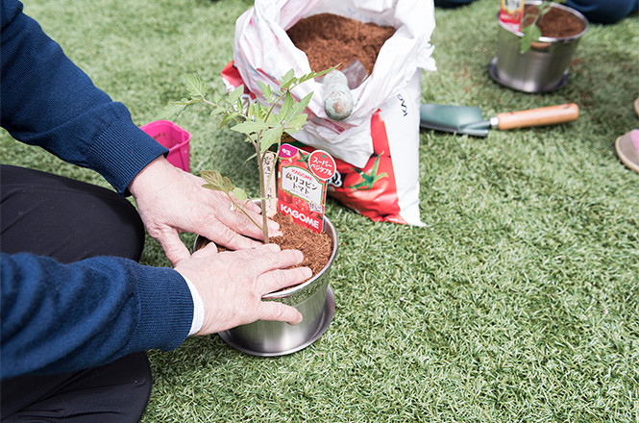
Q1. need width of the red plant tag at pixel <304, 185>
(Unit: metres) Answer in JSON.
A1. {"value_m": 0.058}

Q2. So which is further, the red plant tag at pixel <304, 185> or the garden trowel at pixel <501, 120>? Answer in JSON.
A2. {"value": "garden trowel"}

